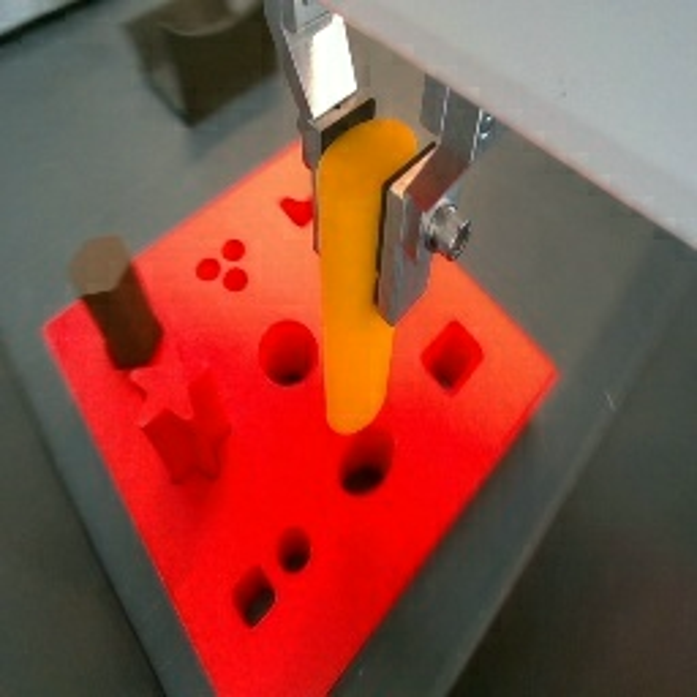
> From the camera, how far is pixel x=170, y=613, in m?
0.243 m.
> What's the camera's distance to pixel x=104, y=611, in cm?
23.3 cm.
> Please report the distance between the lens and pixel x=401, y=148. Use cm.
12.1 cm.
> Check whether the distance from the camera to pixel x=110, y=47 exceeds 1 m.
No.
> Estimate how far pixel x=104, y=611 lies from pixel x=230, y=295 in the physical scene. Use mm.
154 mm.
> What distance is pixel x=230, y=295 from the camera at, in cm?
27.7 cm.
